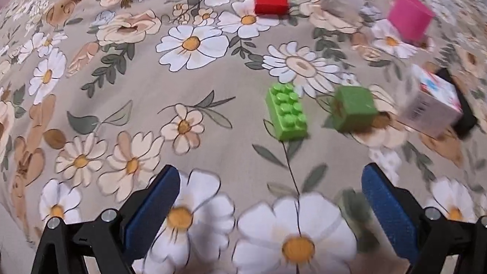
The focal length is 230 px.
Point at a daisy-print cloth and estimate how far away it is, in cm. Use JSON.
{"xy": [133, 58], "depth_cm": 20.2}
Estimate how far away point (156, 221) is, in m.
0.09
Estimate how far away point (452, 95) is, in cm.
16.9
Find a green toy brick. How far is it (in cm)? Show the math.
Position in the image: (286, 113)
Endpoints: (278, 83), (294, 138)
Size in pixels = √((294 − 278)² + (138 − 83)²) = 57 px
Real size ≈ 4.6 cm
Depth = focal length × real size ÷ size in pixels = 230 × 4.6 ÷ 57 = 18.6 cm
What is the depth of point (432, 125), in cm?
17.9
